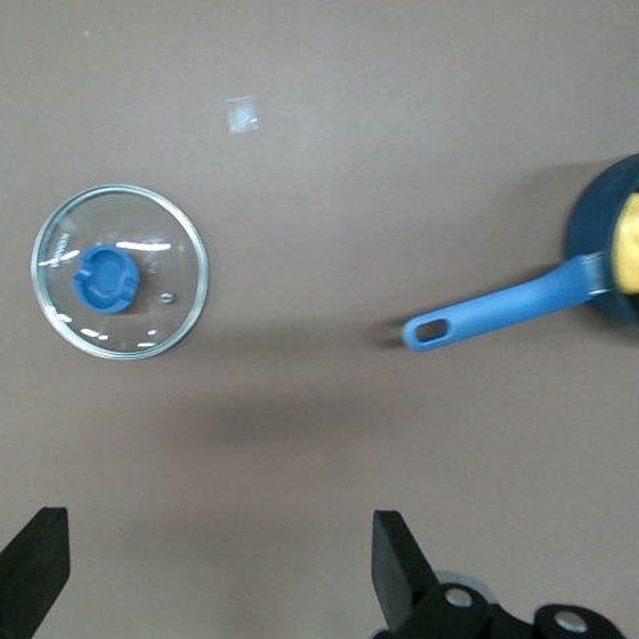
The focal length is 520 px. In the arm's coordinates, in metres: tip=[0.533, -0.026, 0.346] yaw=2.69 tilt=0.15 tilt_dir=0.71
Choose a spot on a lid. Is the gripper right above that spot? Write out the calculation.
Lid: pixel (120, 258)
Going straight down, the gripper lands at: (266, 308)
Offset right in the image ≈ -0.127 m
Offset up in the image ≈ 0.056 m
Image right, in the arm's axes = (cos(yaw), sin(yaw)) = (cos(2.69), sin(2.69)) = (-0.900, 0.436)
Image up, in the arm's axes = (-sin(yaw), cos(yaw)) = (-0.436, -0.900)
Move = offset right * image right + offset up * image up = -0.127 * (-0.900, 0.436) + 0.056 * (-0.436, -0.900) = (0.090, -0.106) m
New position = tip + move = (0.533, -0.026) + (0.090, -0.106) = (0.623, -0.132) m
Length of the move = sqrt(0.090^2 + (-0.106)^2) = 0.139 m
Lined up (within 0.02 m)? 0.139 >= 0.02, so no
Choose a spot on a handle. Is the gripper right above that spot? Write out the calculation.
Handle: pixel (573, 282)
Going straight down, the gripper lands at: (266, 308)
Offset right in the image ≈ 0.253 m
Offset up in the image ≈ 0.034 m
Image right, in the arm's axes = (cos(yaw), sin(yaw)) = (cos(2.69), sin(2.69)) = (-0.900, 0.436)
Image up, in the arm's axes = (-sin(yaw), cos(yaw)) = (-0.436, -0.900)
Move = offset right * image right + offset up * image up = 0.253 * (-0.900, 0.436) + 0.034 * (-0.436, -0.900) = (-0.243, 0.080) m
New position = tip + move = (0.533, -0.026) + (-0.243, 0.080) = (0.290, 0.054) m
Length of the move = sqrt((-0.243)^2 + 0.080^2) = 0.256 m
Lined up (within 0.02 m)? 0.256 >= 0.02, so no
